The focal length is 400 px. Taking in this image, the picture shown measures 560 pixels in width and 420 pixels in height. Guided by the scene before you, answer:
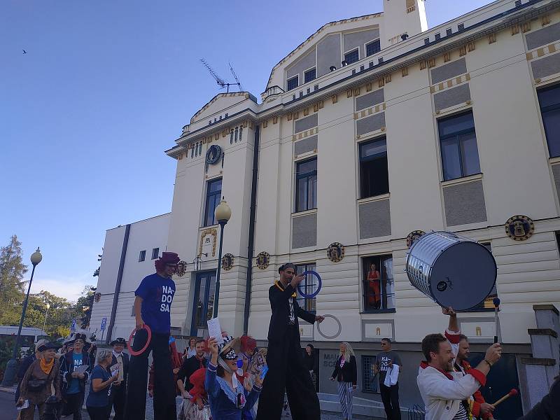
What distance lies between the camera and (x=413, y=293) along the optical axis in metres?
13.1

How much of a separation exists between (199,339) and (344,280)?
7298 mm

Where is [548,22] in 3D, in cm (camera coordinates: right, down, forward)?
(866, -606, 1286)

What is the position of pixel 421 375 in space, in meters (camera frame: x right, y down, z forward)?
(1.43, 1.67, 4.03)

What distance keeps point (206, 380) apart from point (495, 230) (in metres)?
10.5

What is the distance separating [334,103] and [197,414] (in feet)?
48.7

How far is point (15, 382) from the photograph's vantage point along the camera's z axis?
1856cm

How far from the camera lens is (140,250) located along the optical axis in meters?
28.4

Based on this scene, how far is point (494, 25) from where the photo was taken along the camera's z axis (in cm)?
1360

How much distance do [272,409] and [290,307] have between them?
1.33m

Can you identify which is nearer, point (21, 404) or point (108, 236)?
point (21, 404)

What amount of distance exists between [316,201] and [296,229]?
4.94 ft

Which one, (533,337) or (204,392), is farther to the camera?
(533,337)

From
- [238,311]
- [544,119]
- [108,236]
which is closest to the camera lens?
[544,119]

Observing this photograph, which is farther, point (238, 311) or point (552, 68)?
point (238, 311)

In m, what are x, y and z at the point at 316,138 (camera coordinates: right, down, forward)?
(1.65, -3.19, 17.91)

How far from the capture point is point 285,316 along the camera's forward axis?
5566 mm

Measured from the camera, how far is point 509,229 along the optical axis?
38.7 feet

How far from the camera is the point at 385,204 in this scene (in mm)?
14844

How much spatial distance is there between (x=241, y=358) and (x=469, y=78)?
41.6 ft

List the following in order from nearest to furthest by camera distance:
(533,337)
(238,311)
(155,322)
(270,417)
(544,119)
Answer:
(270,417)
(155,322)
(533,337)
(544,119)
(238,311)

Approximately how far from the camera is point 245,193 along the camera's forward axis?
1898 cm

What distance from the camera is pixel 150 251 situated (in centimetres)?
2773
